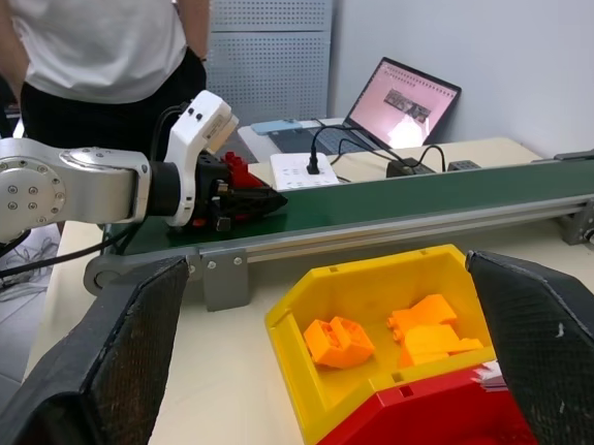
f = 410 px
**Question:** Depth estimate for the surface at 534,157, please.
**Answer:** It's about 77.7 cm away.

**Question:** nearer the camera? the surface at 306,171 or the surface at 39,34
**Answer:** The surface at 306,171 sits closer.

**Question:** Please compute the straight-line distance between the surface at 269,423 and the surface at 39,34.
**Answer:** The distance is about 83.9 cm.

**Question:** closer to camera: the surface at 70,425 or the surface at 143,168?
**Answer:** Should be the surface at 70,425.

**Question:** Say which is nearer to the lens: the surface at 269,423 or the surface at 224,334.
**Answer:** That would be the surface at 269,423.

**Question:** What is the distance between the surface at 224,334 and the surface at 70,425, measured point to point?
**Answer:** It comes to 32.0 cm.

